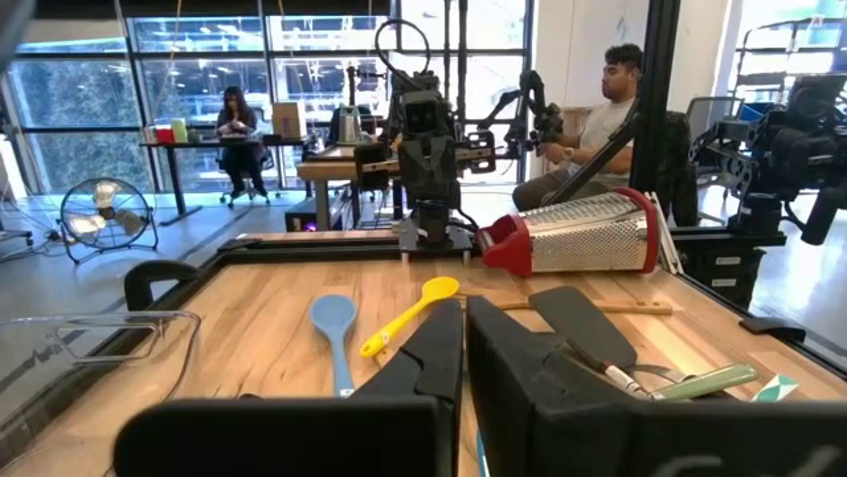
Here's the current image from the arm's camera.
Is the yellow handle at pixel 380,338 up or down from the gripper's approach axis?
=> It's down.
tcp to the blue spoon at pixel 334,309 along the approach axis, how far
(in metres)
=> Estimated 0.374 m.
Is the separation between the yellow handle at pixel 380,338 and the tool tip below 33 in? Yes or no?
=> Yes.
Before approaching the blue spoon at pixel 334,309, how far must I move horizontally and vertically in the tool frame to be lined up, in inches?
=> It's 4.9 in left and 8.0 in down in the gripper's frame.
